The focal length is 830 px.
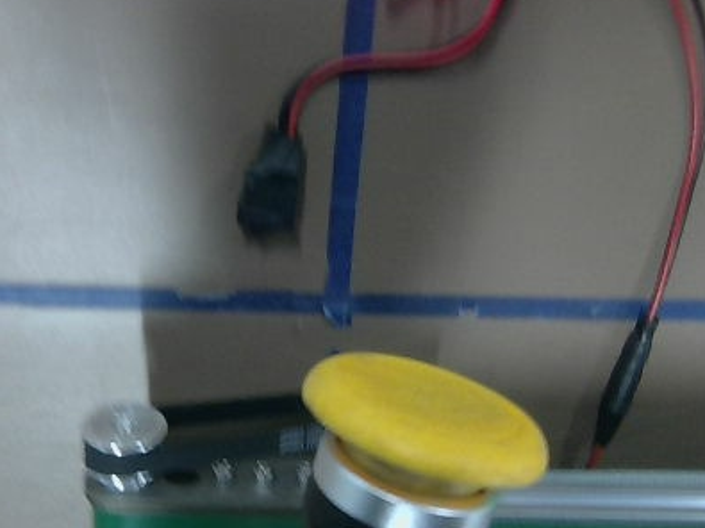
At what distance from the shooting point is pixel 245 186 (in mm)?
283

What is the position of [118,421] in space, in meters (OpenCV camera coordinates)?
(-0.069, 0.047, 0.238)

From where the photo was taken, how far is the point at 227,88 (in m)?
0.271

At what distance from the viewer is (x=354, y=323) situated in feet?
1.000

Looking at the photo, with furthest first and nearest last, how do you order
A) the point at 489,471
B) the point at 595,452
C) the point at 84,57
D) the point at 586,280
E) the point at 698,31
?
the point at 595,452
the point at 586,280
the point at 698,31
the point at 84,57
the point at 489,471

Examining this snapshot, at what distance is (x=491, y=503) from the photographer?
0.483 feet

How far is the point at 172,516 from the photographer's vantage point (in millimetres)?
236

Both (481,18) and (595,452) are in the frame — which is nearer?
(481,18)

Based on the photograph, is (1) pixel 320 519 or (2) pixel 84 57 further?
(2) pixel 84 57

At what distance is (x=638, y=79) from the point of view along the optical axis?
0.288m

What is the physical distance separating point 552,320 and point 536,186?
5.2 centimetres

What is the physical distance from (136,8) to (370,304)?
129mm

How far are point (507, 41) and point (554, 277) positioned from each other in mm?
86

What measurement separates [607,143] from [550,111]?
24mm

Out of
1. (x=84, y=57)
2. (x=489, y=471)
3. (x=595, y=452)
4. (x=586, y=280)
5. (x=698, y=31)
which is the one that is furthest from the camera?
(x=595, y=452)

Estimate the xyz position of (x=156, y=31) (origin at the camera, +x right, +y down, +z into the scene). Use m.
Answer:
(-0.063, -0.074, 0.264)

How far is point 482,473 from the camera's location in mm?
141

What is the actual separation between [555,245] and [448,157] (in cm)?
5.2

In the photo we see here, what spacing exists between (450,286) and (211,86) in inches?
4.35

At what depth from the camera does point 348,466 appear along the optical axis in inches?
5.70

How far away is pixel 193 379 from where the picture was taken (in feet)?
0.997

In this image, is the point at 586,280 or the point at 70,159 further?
the point at 586,280

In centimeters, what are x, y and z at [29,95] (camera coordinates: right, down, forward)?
(-10.6, -5.5, 26.6)
